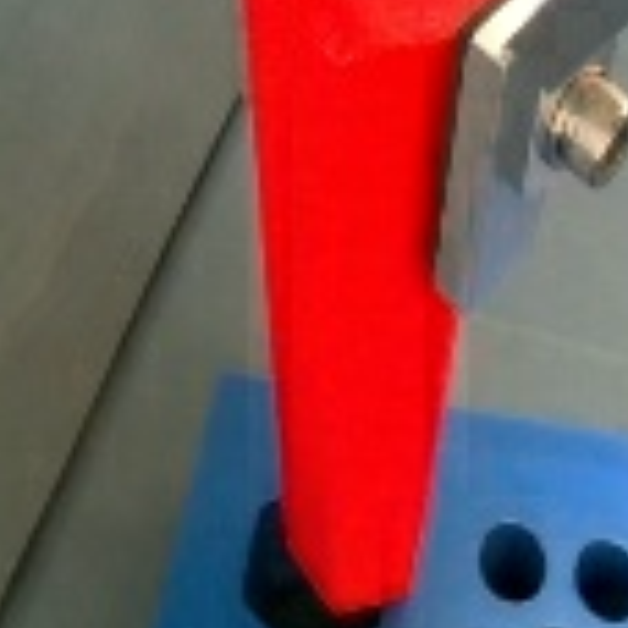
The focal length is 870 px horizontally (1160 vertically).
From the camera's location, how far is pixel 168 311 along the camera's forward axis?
0.36 m

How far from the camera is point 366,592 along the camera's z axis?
8.53 inches

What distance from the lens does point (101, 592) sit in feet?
0.98

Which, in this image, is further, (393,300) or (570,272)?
(570,272)

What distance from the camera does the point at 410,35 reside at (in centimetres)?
11.6

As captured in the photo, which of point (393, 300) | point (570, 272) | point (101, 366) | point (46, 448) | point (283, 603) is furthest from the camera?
point (570, 272)

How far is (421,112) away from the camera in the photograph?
0.407ft

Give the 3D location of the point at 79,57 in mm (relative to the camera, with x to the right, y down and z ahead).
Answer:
(-96, -79, 354)

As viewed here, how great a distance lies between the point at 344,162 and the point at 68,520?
0.22 m

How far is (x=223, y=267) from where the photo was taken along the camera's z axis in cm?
36.9

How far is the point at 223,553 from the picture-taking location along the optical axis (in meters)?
0.25

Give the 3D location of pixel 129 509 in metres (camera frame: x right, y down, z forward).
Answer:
(-0.067, 0.053, 0.313)

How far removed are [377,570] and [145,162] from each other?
0.20m

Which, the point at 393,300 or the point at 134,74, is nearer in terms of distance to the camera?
the point at 393,300

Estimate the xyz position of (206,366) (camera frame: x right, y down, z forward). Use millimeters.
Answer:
(-43, 16, 344)

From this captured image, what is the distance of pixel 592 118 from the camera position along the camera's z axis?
4.31 inches

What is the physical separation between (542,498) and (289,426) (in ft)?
0.33

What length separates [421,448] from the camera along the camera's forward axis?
0.589 ft

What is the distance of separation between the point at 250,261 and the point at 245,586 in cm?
14.6

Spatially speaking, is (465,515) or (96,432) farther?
(96,432)

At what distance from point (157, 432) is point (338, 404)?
177mm

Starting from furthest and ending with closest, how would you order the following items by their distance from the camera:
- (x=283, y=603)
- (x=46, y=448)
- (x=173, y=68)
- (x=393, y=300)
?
1. (x=173, y=68)
2. (x=46, y=448)
3. (x=283, y=603)
4. (x=393, y=300)

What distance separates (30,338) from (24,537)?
0.05 m
